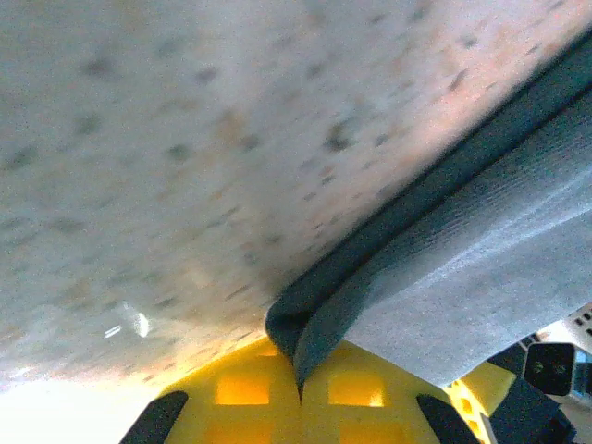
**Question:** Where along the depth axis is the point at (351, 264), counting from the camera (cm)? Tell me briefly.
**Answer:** The camera sees the point at (351, 264) at a depth of 7.9 cm.

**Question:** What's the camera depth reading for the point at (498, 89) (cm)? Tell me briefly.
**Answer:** The point at (498, 89) sits 6.6 cm from the camera.

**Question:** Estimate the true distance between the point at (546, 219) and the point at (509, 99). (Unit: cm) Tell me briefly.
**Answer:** Between the point at (546, 219) and the point at (509, 99), the distance is 4.0 cm.

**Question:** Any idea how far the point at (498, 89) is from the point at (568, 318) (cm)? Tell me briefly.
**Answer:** The distance of the point at (498, 89) from the point at (568, 318) is about 45.5 cm.

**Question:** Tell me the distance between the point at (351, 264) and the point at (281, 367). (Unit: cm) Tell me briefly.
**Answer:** Between the point at (351, 264) and the point at (281, 367), the distance is 2.6 cm.

